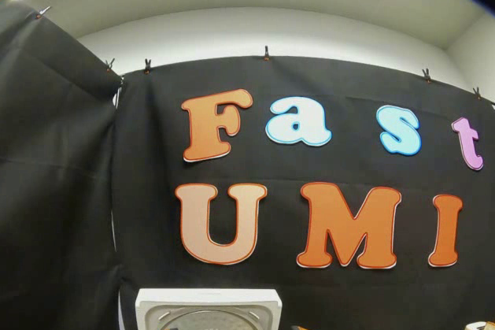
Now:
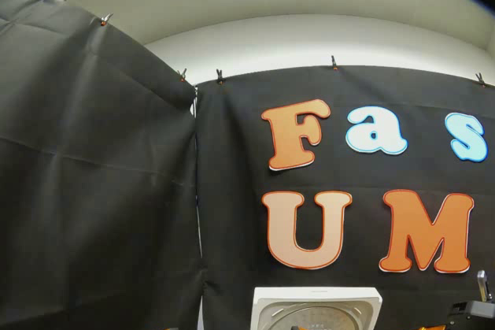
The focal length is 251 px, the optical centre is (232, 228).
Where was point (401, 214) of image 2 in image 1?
[320, 208]
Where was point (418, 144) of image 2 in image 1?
[343, 136]
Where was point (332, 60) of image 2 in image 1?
[265, 50]
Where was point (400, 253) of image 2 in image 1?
[319, 248]
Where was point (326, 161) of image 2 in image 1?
[242, 153]
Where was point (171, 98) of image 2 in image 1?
[93, 88]
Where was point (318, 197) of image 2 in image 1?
[232, 189]
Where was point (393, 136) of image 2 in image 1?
[316, 127]
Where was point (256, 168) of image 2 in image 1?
[172, 160]
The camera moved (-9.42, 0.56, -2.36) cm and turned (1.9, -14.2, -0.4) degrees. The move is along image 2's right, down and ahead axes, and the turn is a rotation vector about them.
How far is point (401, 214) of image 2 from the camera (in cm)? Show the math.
Same point in image 1: (320, 208)
Lens distortion: too large to triangulate
Depth ~ 69.4 cm
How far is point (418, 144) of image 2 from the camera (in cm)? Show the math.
Same point in image 1: (343, 136)
Lens distortion: too large to triangulate
Depth ~ 67.2 cm
